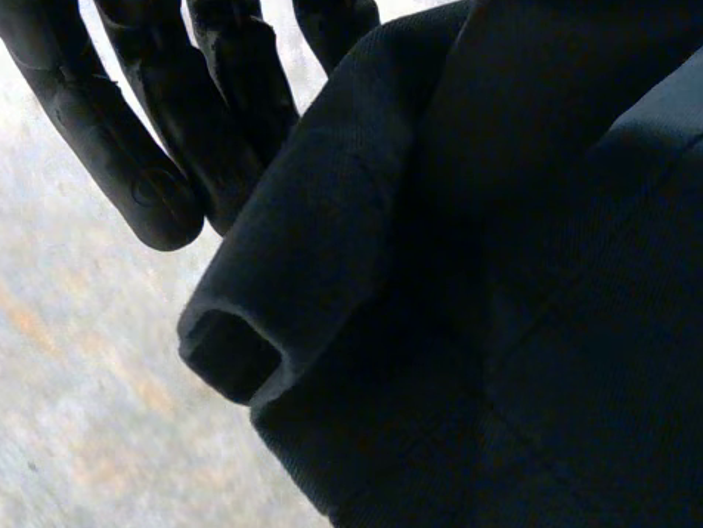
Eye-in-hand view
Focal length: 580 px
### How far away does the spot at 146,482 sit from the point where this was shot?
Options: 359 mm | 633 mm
633 mm

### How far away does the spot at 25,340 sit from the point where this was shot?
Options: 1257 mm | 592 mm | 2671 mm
592 mm

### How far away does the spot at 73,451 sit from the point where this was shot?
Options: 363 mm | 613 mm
613 mm

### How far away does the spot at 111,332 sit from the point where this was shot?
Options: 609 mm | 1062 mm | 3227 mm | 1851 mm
609 mm

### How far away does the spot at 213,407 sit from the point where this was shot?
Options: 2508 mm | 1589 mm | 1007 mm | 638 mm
638 mm

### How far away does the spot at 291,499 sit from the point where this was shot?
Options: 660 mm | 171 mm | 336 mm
660 mm

